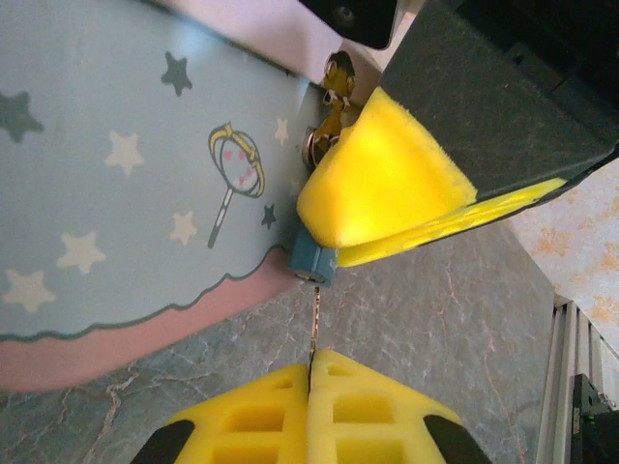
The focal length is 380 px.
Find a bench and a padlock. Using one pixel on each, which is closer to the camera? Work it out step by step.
Bench: pixel (435, 319), depth ≈ 35.3 cm
Padlock: pixel (310, 261), depth ≈ 9.5 cm
Comparison: 9.5 < 35.3
Answer: padlock
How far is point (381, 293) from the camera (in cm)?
32.1
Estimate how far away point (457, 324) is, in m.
0.371
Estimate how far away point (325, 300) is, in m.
0.274
